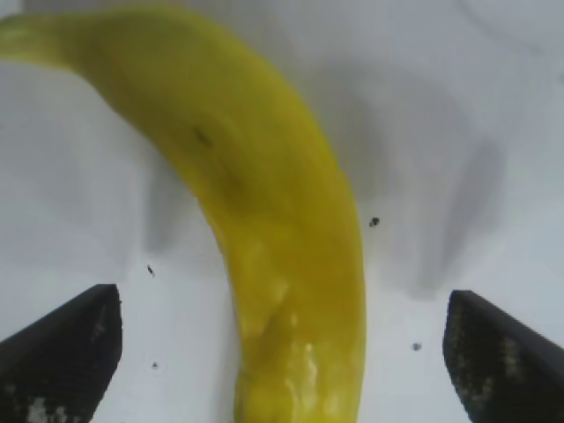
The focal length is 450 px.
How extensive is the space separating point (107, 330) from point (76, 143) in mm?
60

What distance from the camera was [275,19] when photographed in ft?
0.435

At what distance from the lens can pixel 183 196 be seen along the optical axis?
0.469 ft

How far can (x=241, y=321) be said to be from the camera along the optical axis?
0.120 meters

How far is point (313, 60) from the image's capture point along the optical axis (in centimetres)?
13.5

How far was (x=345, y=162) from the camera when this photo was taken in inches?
5.53

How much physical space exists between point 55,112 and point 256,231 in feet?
0.250

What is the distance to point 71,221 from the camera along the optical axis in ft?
0.473

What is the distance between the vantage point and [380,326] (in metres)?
0.152

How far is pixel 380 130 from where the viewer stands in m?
0.139

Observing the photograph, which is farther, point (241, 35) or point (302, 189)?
point (241, 35)

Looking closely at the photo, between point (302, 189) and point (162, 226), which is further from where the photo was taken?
point (162, 226)

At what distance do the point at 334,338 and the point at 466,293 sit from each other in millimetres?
36

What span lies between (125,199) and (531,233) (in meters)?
0.130

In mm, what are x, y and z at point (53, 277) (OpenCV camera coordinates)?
(-75, 24, 148)

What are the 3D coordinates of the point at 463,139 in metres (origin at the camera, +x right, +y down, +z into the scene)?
(0.055, -0.019, 0.140)

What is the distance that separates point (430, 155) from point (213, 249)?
7.5cm

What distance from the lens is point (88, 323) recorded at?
0.334ft

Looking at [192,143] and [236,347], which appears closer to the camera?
[192,143]

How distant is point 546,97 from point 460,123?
27 mm

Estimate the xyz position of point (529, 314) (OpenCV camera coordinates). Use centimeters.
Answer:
(8.1, 3.7, 15.1)
